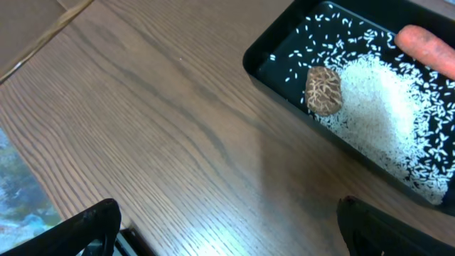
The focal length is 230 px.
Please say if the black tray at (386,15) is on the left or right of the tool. right
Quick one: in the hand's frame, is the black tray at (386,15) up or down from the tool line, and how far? 0.074 m up
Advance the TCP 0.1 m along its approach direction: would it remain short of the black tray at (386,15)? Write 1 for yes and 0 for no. 1
